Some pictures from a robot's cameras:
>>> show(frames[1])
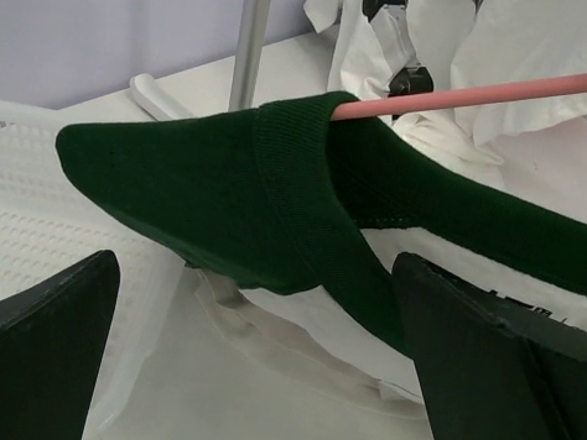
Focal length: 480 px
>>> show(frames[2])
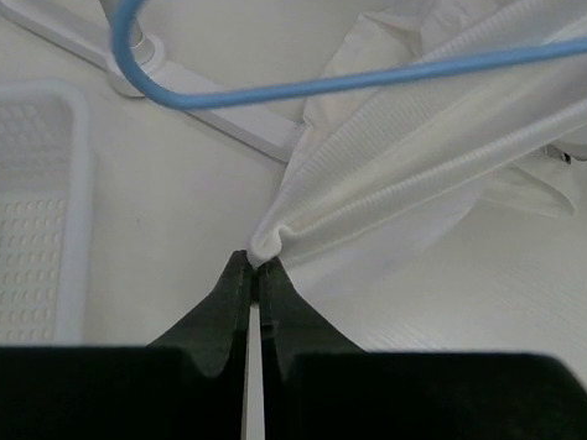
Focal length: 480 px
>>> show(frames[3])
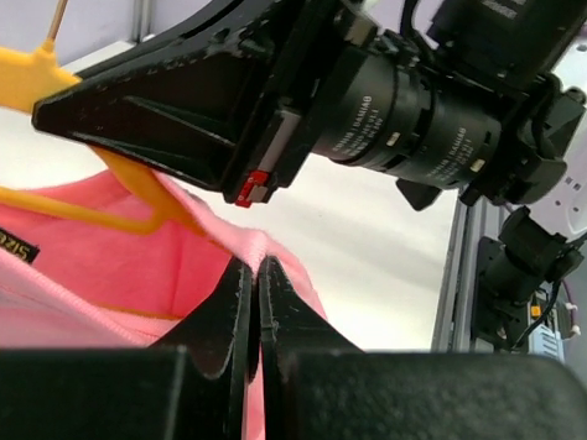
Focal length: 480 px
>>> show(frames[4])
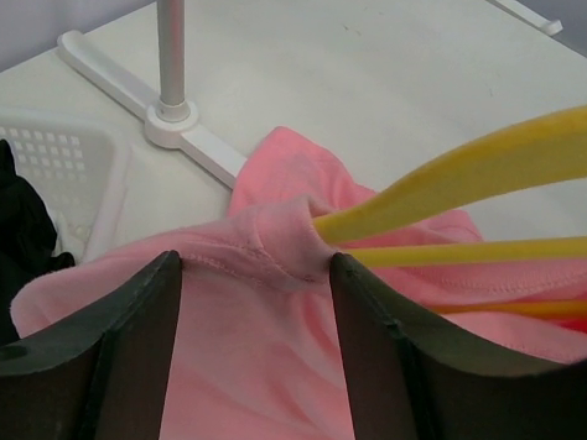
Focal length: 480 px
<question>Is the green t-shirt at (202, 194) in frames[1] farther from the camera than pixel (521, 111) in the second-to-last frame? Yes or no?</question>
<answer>No.</answer>
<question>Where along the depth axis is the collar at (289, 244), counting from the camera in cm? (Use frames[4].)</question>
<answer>15.7 centimeters.</answer>
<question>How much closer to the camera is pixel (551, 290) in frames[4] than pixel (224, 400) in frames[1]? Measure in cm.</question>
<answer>21.5 centimeters.</answer>
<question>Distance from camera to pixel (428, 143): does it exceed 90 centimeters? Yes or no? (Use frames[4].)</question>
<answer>No.</answer>
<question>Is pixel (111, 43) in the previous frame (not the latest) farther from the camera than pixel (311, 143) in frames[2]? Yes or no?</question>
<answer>Yes.</answer>
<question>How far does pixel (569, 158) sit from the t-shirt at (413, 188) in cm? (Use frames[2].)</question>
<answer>29.0 centimeters.</answer>
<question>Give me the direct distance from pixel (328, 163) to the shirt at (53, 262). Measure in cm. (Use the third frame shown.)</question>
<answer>62.9 centimeters.</answer>
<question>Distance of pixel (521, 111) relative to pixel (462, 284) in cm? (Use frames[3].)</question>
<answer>44.1 centimeters.</answer>
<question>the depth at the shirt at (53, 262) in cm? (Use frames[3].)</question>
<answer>20.5 centimeters.</answer>
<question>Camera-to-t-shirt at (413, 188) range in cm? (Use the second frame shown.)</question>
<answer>15.6 centimeters.</answer>
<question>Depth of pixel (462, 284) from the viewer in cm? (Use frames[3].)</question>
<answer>66.0 centimeters.</answer>
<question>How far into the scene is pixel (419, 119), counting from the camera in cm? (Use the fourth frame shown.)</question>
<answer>57.9 centimeters.</answer>
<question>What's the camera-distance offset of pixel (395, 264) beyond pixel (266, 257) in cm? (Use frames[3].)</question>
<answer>52.8 centimeters.</answer>
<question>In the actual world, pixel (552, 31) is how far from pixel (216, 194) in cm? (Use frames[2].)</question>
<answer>29.3 centimeters.</answer>
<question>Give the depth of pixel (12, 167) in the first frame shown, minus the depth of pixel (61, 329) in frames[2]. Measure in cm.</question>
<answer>18.4 centimeters.</answer>
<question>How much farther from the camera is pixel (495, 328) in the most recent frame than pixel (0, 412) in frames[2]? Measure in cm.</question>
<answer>14.5 centimeters.</answer>
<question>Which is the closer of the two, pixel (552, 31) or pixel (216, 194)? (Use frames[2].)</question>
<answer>Pixel (552, 31).</answer>
